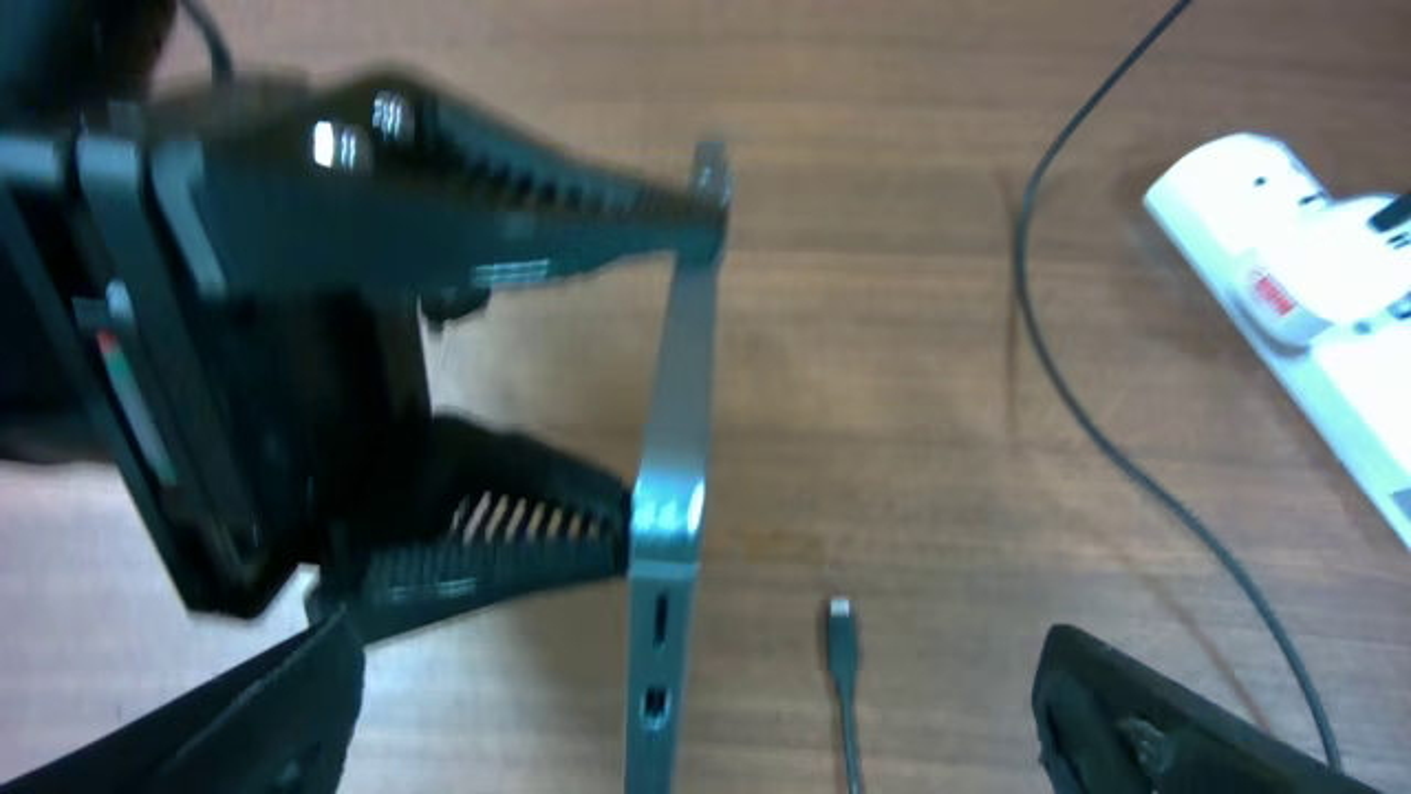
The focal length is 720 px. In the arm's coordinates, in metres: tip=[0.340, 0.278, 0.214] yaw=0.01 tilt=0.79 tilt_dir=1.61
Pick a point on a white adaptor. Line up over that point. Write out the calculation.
White adaptor: at (1301, 265)
Where the gripper would land: (696, 657)
Error right in the image ≈ 0.247 m
Error up in the image ≈ 0.156 m
Image right, in the arm's axes = (cos(yaw), sin(yaw)) = (cos(0.01), sin(0.01)) = (1.000, 0.010)
Image up, in the arm's axes = (-sin(yaw), cos(yaw)) = (-0.010, 1.000)
Move = error right × image right + error up × image up = 0.247 × (1.000, 0.010) + 0.156 × (-0.010, 1.000) = (0.245, 0.158) m
Goal = tip + move = (0.340, 0.278) + (0.245, 0.158) = (0.585, 0.436) m
Distance to move = √(0.245² + 0.158²) = 0.292 m
Lined up before the move (within 0.02 m)? 0.292 ≥ 0.02, so no
